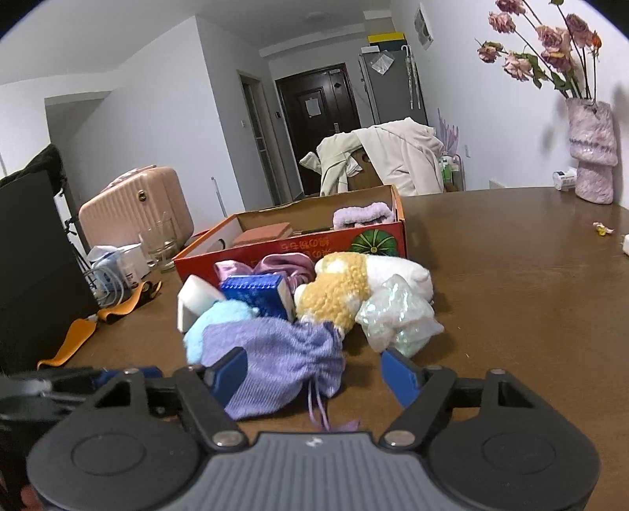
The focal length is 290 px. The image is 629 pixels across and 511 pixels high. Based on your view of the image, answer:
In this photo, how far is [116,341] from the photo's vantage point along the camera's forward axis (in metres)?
0.368

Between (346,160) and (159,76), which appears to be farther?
(159,76)

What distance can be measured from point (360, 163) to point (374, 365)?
1.075 meters

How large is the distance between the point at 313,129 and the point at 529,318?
4833 millimetres

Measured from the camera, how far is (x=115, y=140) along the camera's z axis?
2601mm

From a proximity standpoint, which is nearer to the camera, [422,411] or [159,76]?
[422,411]

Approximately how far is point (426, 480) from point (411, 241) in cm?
42.1

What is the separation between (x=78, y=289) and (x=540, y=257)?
769 mm

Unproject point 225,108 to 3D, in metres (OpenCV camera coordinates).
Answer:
(-0.940, -1.819, 2.531)

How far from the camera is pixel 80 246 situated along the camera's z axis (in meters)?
2.026

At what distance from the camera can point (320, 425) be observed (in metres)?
0.191

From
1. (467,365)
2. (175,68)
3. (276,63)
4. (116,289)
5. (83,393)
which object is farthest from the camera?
(276,63)

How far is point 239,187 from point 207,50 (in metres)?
1.605

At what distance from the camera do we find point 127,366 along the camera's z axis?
305 millimetres

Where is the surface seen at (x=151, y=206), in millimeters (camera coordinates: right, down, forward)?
(-399, -189, 613)

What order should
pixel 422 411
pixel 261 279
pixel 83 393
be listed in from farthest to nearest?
pixel 261 279
pixel 83 393
pixel 422 411

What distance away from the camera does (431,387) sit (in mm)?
80

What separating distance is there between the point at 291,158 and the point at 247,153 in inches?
66.19

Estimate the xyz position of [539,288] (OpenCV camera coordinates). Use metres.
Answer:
(0.244, 0.005, 0.250)

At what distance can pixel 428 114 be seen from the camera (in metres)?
2.404

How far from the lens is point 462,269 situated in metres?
0.325

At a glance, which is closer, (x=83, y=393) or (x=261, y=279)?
(x=83, y=393)

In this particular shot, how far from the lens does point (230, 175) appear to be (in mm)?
2711
